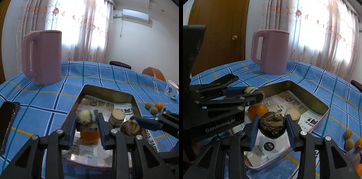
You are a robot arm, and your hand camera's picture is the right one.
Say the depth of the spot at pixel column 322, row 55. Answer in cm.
111.2 cm.

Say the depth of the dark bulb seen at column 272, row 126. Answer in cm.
9.6 cm.

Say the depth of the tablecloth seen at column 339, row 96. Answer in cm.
27.8 cm.

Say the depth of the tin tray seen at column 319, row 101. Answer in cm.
18.2 cm.

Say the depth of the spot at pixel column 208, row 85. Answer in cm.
12.5 cm.

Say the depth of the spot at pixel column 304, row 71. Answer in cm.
39.9 cm.

